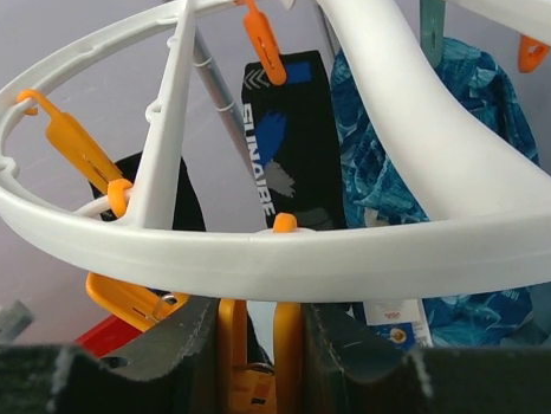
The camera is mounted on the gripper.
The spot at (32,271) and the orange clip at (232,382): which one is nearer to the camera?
the orange clip at (232,382)
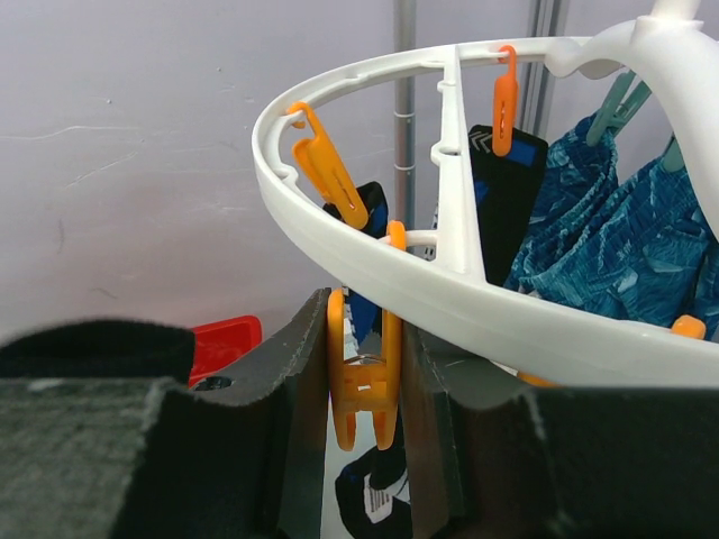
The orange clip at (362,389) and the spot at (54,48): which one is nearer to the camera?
the orange clip at (362,389)
